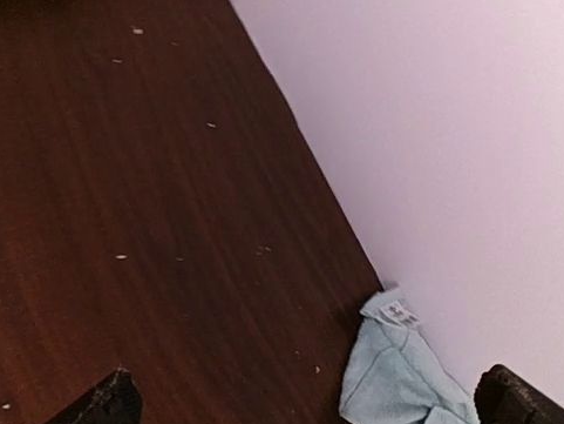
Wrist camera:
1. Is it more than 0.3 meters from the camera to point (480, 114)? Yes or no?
yes
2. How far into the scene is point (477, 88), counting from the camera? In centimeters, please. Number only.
36.1
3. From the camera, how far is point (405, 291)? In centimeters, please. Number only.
48.9
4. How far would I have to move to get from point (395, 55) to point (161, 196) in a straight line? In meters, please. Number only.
0.291
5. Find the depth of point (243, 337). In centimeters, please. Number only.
35.2
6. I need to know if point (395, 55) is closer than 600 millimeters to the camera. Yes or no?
yes
